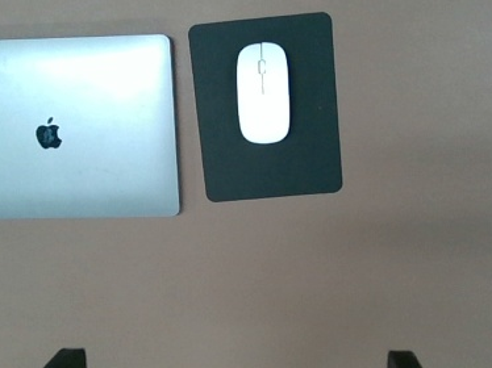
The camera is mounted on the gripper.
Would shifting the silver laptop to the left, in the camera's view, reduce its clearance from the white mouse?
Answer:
no
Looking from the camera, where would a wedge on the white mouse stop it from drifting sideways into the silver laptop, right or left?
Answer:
left
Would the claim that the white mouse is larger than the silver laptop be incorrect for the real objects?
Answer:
yes
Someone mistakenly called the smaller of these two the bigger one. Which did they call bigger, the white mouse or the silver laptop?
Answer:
the white mouse
